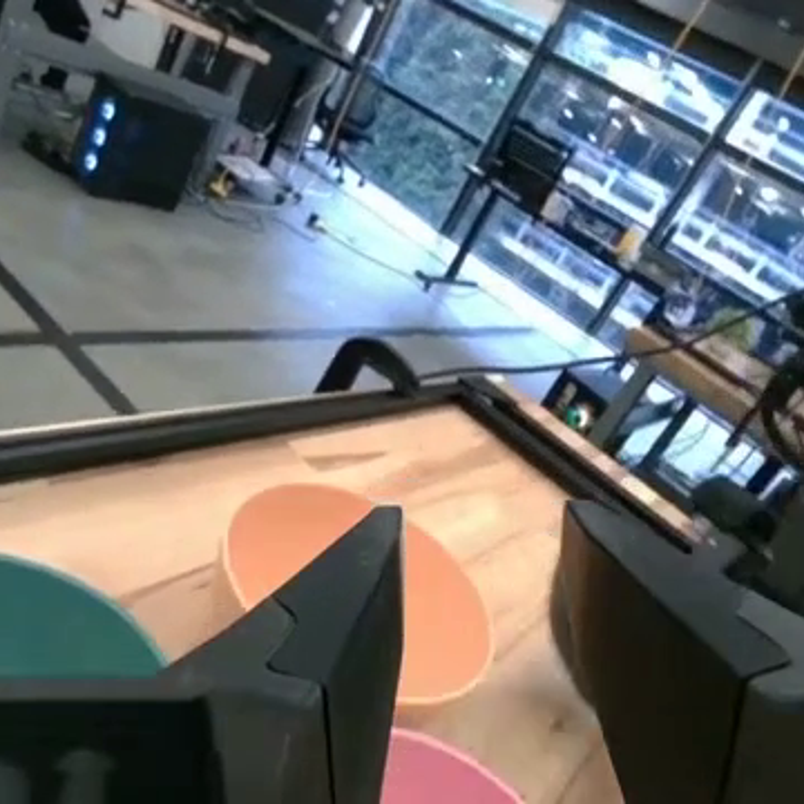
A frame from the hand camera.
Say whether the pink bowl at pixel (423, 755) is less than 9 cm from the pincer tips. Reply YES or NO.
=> NO
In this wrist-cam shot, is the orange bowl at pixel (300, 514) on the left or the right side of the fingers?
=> left
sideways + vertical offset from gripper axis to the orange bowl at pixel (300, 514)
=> left 7.5 cm, then down 14.0 cm
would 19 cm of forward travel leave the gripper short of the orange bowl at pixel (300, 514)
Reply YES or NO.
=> YES
